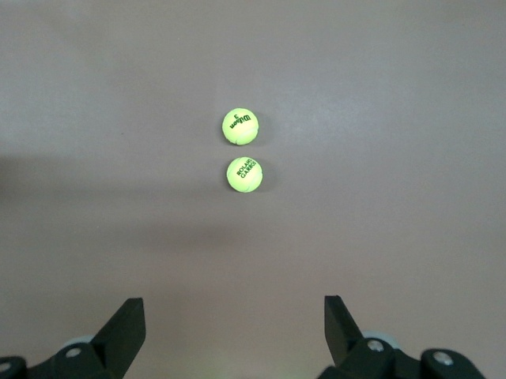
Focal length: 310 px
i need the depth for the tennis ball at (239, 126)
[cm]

55.9 cm

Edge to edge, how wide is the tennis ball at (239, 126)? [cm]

6.6 cm

